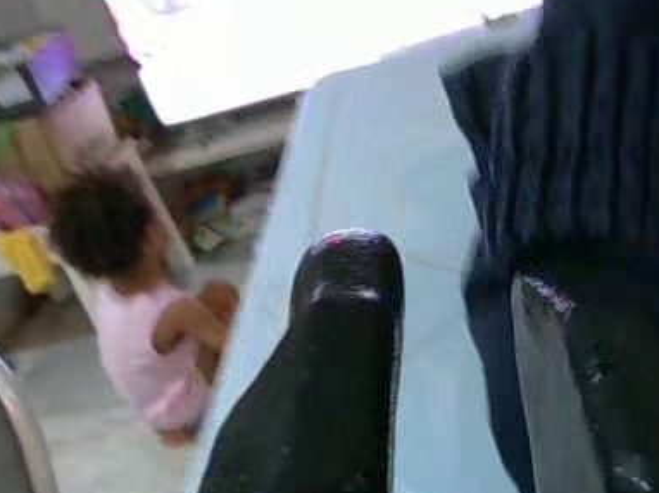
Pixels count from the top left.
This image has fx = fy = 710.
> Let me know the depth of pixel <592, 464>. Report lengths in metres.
0.061 metres
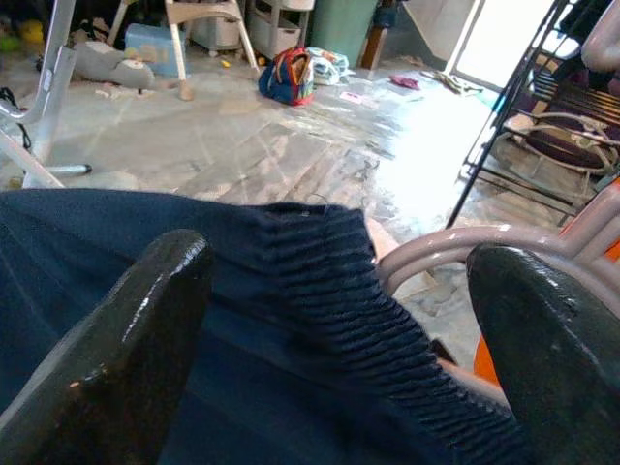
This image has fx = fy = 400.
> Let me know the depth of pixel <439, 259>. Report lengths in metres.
0.127 metres
